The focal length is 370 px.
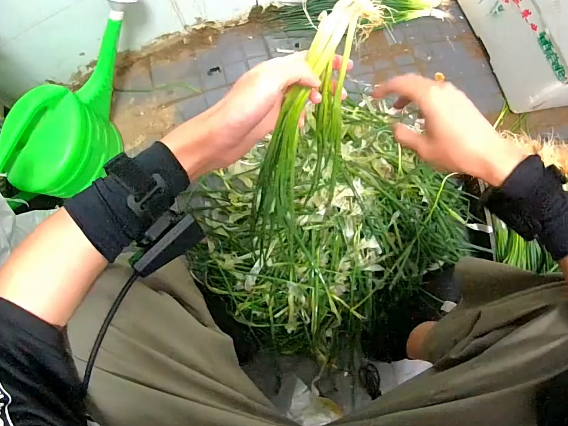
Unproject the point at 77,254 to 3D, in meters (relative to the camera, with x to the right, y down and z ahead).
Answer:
(-0.149, 0.028, 0.233)

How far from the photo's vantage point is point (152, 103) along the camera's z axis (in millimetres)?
851

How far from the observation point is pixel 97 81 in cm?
66.1

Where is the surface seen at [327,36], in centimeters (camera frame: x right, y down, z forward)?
(3.6, -15.1, 28.5)

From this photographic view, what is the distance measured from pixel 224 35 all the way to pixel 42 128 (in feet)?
1.683

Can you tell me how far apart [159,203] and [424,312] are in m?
0.636

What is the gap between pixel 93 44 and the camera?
2.341ft

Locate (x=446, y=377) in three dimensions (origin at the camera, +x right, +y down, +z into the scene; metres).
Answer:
(0.190, 0.193, 0.366)

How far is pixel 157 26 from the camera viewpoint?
0.770 meters

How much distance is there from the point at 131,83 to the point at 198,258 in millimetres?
482

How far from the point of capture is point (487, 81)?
2.733 ft

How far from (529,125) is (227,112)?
2.939 feet

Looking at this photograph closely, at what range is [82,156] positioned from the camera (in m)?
0.628

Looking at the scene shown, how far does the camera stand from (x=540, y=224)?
10.01 inches

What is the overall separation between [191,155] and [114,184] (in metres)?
0.065

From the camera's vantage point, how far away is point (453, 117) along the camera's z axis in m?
0.291

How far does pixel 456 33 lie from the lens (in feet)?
2.807
